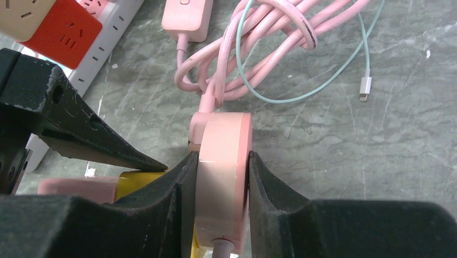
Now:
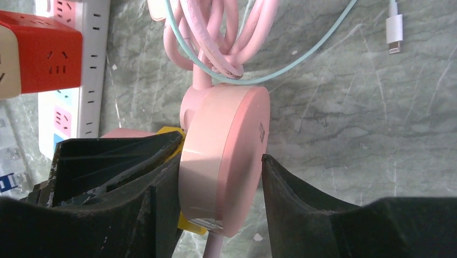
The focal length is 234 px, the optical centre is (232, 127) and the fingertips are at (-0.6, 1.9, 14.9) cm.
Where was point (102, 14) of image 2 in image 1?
[125, 19]
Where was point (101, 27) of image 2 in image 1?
[119, 29]
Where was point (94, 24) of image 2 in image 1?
[115, 24]
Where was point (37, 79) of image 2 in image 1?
[48, 39]
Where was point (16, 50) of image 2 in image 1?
[52, 3]
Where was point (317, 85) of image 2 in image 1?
[305, 101]
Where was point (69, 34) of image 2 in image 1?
[94, 19]
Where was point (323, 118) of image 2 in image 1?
[308, 127]
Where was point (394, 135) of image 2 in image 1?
[361, 144]
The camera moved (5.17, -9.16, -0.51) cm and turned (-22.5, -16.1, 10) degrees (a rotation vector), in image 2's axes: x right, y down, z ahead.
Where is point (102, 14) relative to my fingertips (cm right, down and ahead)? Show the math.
In image 1: (125, 19)
Lens distortion: small
Corrected for the turn = (125, 19) rotated by (22.5, 16.1, -10) degrees = (151, -81)
Parallax in y = -81 - 14 = -95 px
Pixels from centre = -81 - 127 = -208 px
Depth = (focal length * move down - pixels from centre * move ahead) / parallax = (234 * (-9.16) - (-208) * (-0.51)) / (-95) = (-2143.44 - 106.08) / (-95) = -2249.52 / (-95) = 23.7 cm
Right of the camera: about -13.3 cm
Down from the camera: about -11.7 cm
From the fingertips = (right, down, depth) - fingertips = (-13.3, -11.7, 23.7) - (-0.6, 1.9, 14.9) = (-12.7, -13.6, 8.8) cm
Is that point where the fingertips would close? no
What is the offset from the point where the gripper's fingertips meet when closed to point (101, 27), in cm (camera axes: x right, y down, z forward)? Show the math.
In image 1: (119, 29)
Lens distortion: small
Corrected for the turn = (119, 29) rotated by (22.5, 16.1, -10) degrees = (149, -65)
Parallax in y = -65 - 27 = -92 px
Pixels from centre = -65 - 127 = -192 px
Depth = (focal length * move down - pixels from centre * move ahead) / parallax = (234 * (-9.16) - (-192) * (-0.51)) / (-92) = (-2143.44 - 97.92) / (-92) = -2241.36 / (-92) = 24.4 cm
Right of the camera: about -13.9 cm
Down from the camera: about -10.5 cm
From the fingertips = (right, down, depth) - fingertips = (-13.9, -10.5, 24.4) - (-0.6, 1.9, 14.9) = (-13.3, -12.4, 9.5) cm
Is that point where the fingertips would close? no
